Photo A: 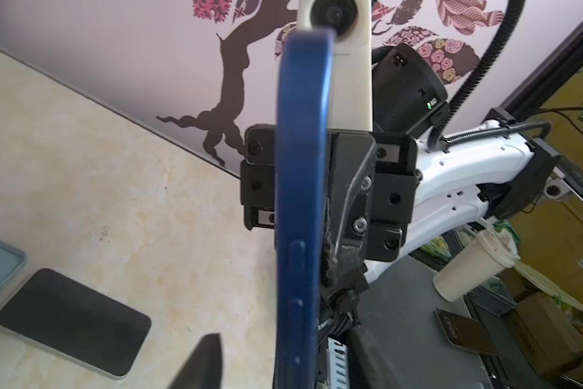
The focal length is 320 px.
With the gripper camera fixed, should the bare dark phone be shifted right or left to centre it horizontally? right
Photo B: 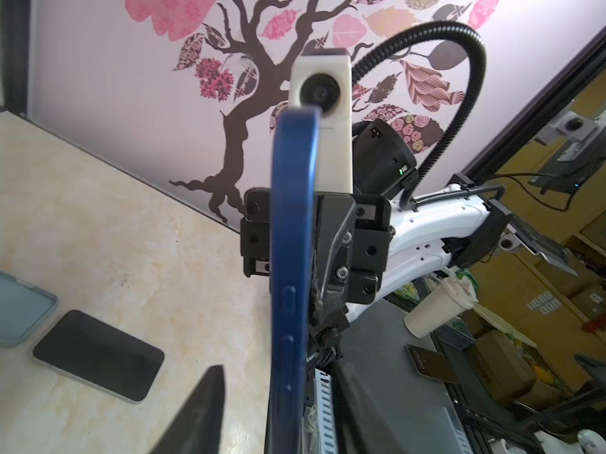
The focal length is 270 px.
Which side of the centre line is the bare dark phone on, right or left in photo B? left
